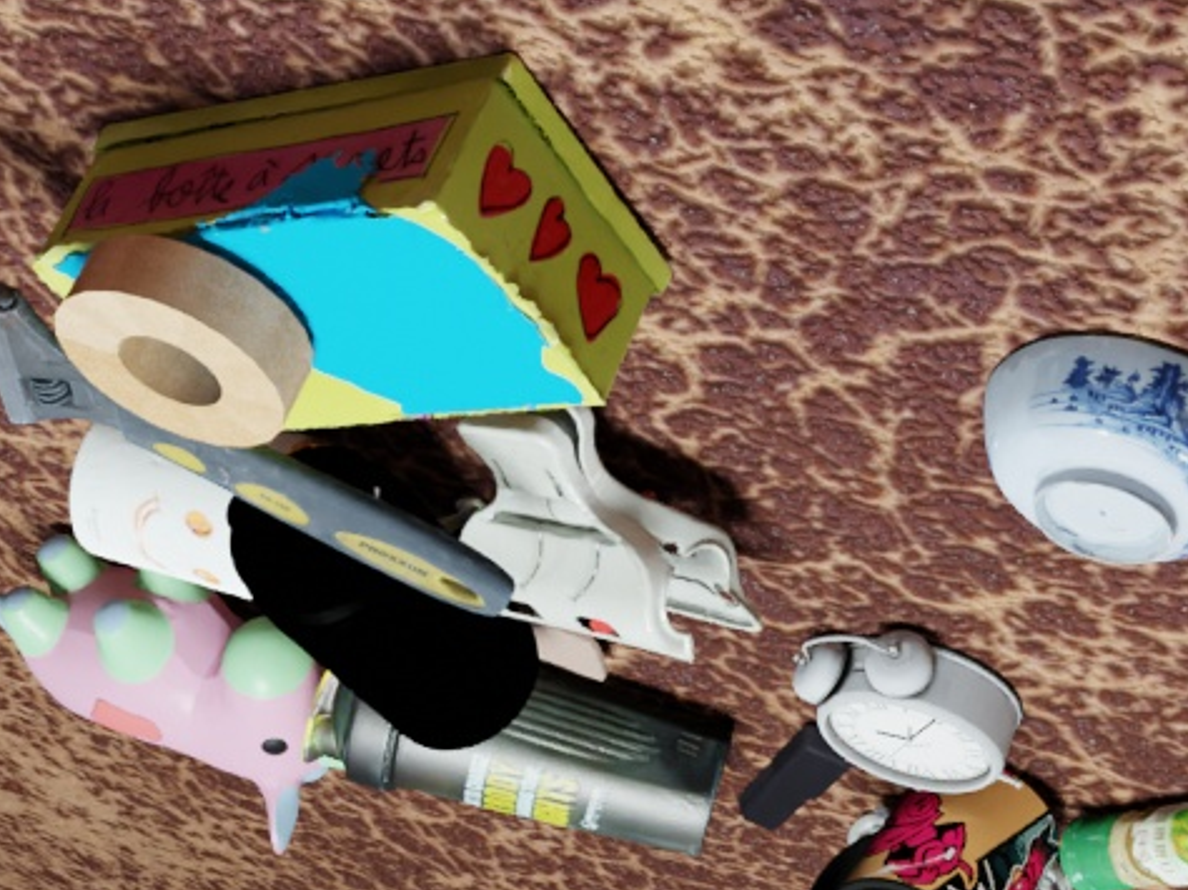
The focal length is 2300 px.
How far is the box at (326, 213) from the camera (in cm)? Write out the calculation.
Edges: (41, 281), (640, 221)
Actual size across the view ≈ 23.1 cm
Size in the image = √((640 − 41)² + (281 − 221)²) = 602 px
Distance from the camera = focal length × actual size ÷ size in the image = 2300 × 23.1 ÷ 602 = 88.3 cm
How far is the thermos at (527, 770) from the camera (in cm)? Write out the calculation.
Edges: (321, 697), (720, 783)
Actual size across the view ≈ 21.7 cm
Size in the image = √((720 − 321)² + (783 − 697)²) = 408 px
Distance from the camera = focal length × actual size ÷ size in the image = 2300 × 21.7 ÷ 408 = 122.3 cm
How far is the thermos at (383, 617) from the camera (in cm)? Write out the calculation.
Edges: (230, 552), (536, 687)
Actual size across the view ≈ 15.5 cm
Size in the image = √((536 − 230)² + (687 − 552)²) = 334 px
Distance from the camera = focal length × actual size ÷ size in the image = 2300 × 15.5 ÷ 334 = 106.7 cm
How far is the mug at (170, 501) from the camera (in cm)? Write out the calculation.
Edges: (69, 504), (251, 594)
Actual size across the view ≈ 9.8 cm
Size in the image = √((251 − 69)² + (594 − 504)²) = 203 px
Distance from the camera = focal length × actual size ÷ size in the image = 2300 × 9.8 ÷ 203 = 111.0 cm
